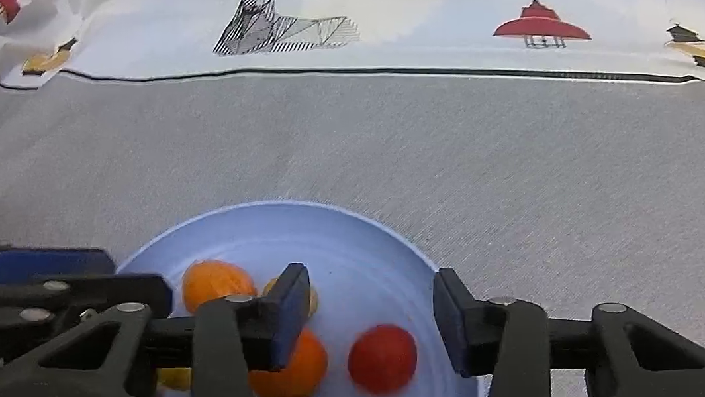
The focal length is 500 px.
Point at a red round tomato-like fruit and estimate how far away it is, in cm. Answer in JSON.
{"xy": [382, 358], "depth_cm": 20.0}
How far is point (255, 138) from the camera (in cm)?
32.7
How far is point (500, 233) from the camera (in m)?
0.261
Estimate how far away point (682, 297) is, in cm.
22.0
